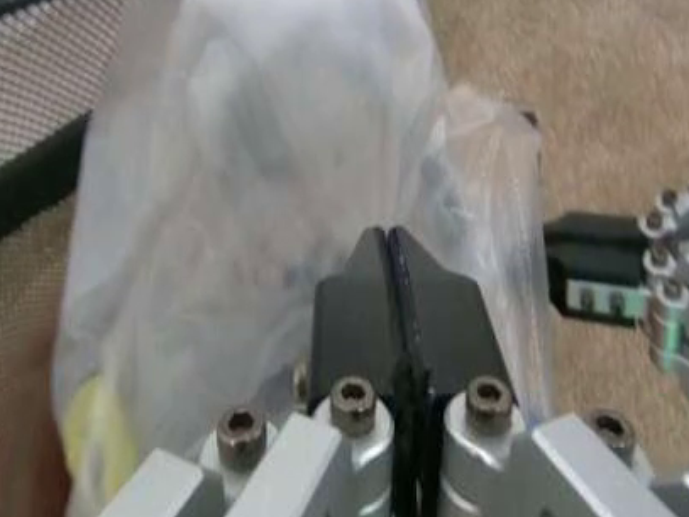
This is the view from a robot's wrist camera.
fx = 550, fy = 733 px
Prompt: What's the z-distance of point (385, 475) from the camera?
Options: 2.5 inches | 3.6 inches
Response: 3.6 inches

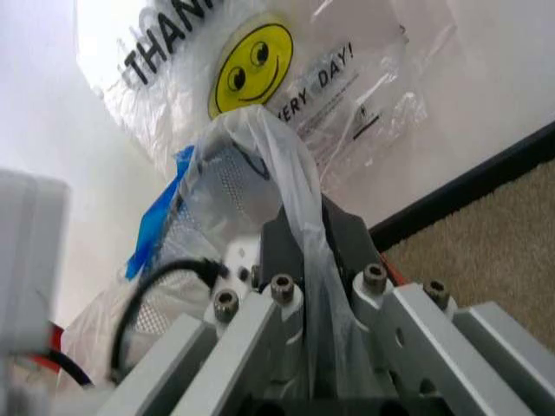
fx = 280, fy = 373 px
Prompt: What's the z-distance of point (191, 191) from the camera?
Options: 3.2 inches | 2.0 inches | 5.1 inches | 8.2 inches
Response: 8.2 inches

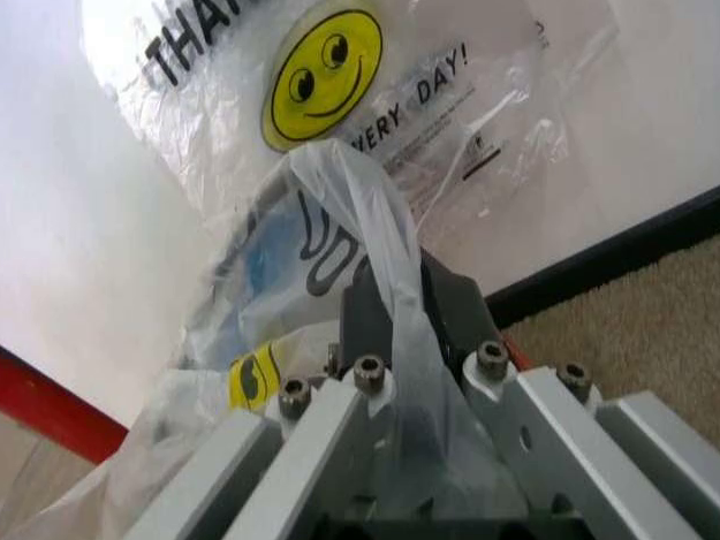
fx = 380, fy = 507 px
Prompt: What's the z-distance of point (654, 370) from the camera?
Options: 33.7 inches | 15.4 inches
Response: 15.4 inches

